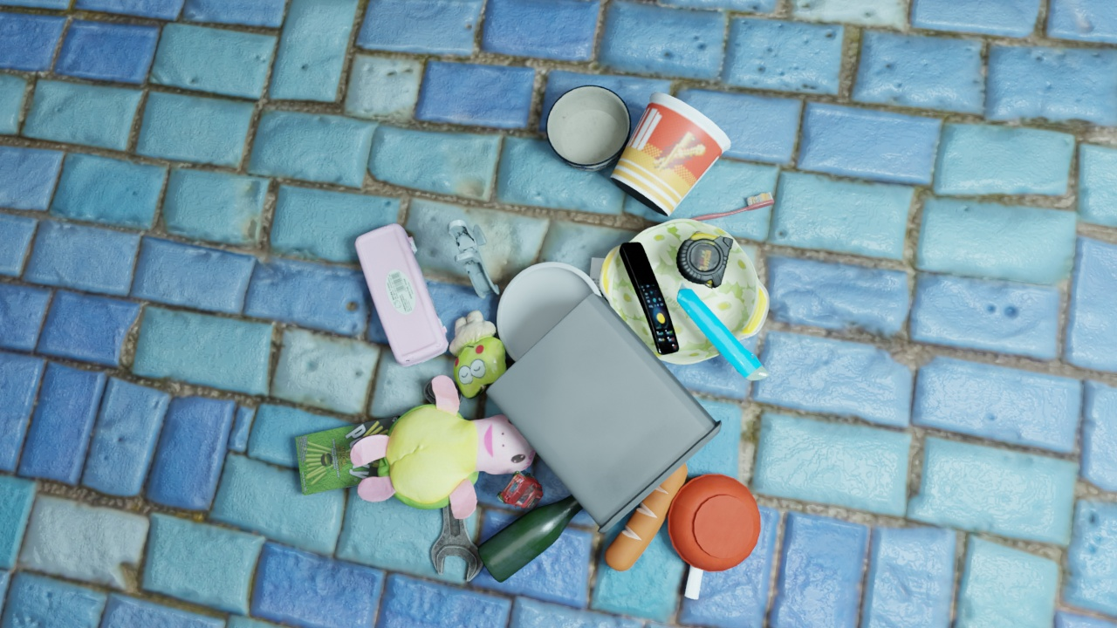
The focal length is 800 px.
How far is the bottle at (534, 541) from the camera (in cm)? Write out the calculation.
Edges: (485, 567), (576, 500)
True span across the view ≈ 14.7 cm
Span in the image = √((576 - 485)² + (567 - 500)²) = 113 px
Distance from the camera = focal length · true span / span in the image = 800 · 14.7 / 113 = 104.1 cm
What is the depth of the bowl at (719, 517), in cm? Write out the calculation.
Edges: (714, 474), (714, 571)
True span across the view ≈ 12.2 cm
Span in the image = 571 - 474 = 97 px
Distance from the camera = focal length · true span / span in the image = 800 · 12.2 / 97 = 100.6 cm
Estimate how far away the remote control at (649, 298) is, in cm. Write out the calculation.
Edges: (628, 242), (672, 353)
True span across the view ≈ 15.1 cm
Span in the image = √((672 - 628)² + (353 - 242)²) = 119 px
Distance from the camera = focal length · true span / span in the image = 800 · 15.1 / 119 = 101.5 cm
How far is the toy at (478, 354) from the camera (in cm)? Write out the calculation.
Edges: (473, 310), (473, 397)
True span across the view ≈ 11.8 cm
Span in the image = 397 - 310 = 87 px
Distance from the camera = focal length · true span / span in the image = 800 · 11.8 / 87 = 108.5 cm
